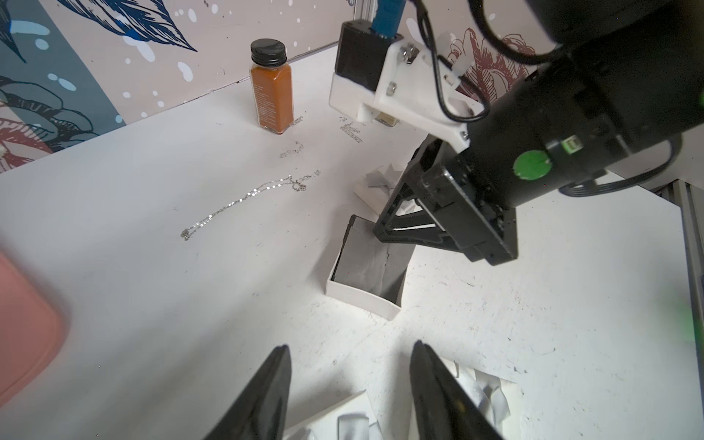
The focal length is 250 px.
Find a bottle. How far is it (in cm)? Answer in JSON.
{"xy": [270, 72], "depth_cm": 31.2}
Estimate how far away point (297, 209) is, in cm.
30.6
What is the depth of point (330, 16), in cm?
57.8
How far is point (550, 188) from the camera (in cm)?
12.6
